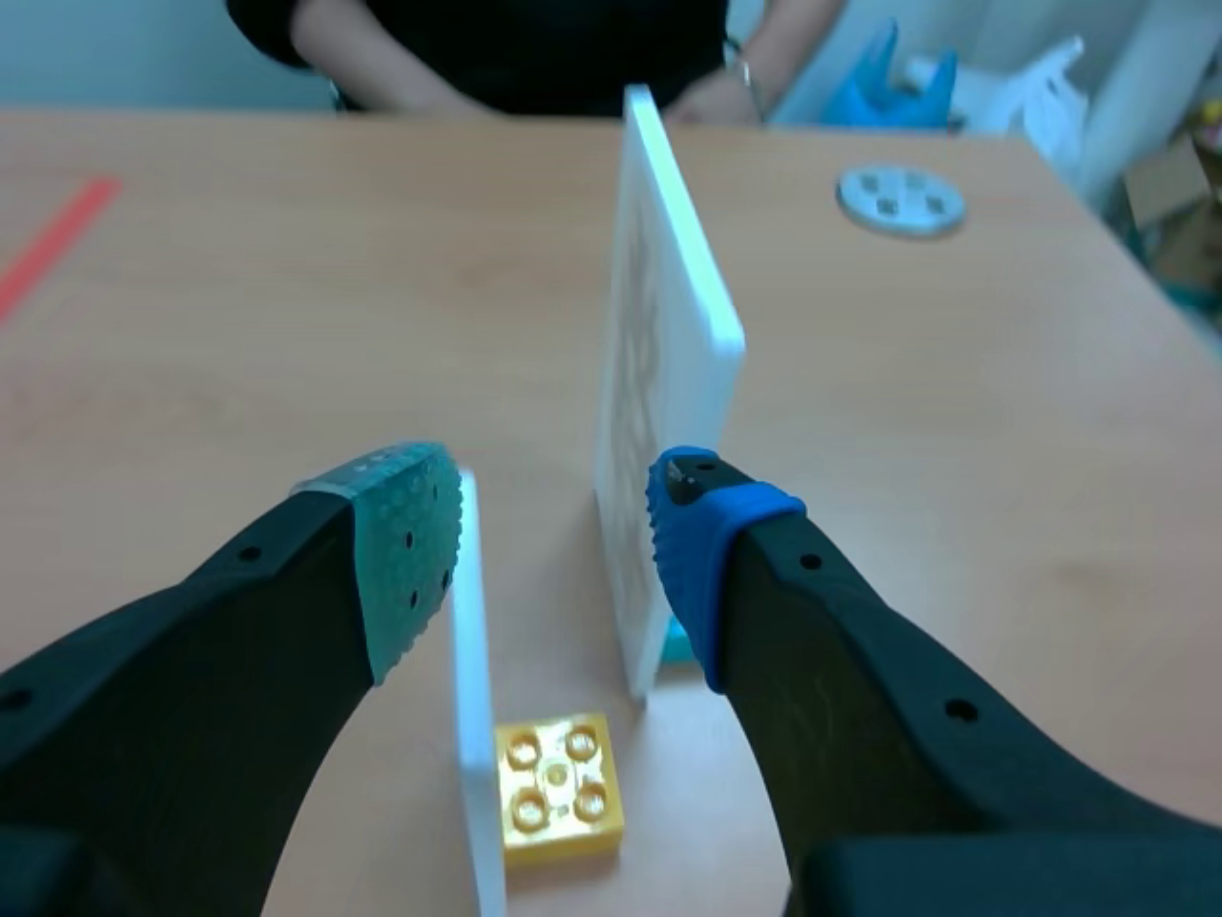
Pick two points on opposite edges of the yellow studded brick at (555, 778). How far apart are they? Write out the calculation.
Physical size ≈ 3.6 cm
Edges: (547, 720), (567, 858)
Size in the image = √((567 - 547)² + (858 - 720)²) = 139 px
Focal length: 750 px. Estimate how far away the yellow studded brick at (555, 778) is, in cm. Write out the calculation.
Depth = focal length × physical size / size in the image = 750 × 3.6 / 139 = 19.4 cm
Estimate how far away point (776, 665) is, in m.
0.08
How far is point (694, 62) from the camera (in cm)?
75.0
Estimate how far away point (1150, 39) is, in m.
1.76
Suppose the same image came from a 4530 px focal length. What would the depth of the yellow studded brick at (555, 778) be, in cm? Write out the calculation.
Depth = focal length × physical size / size in the image = 4530 × 3.6 / 139 = 117.3 cm
